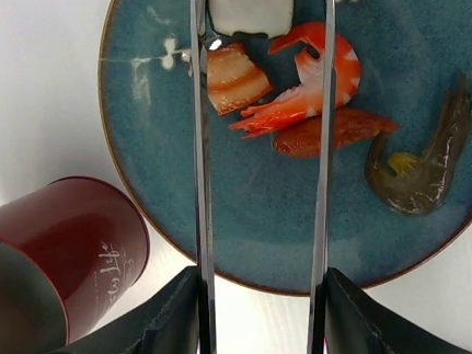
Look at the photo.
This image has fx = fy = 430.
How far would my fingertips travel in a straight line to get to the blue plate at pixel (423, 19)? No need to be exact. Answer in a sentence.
That's about 156 millimetres.

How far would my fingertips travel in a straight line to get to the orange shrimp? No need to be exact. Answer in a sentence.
That's about 112 millimetres.

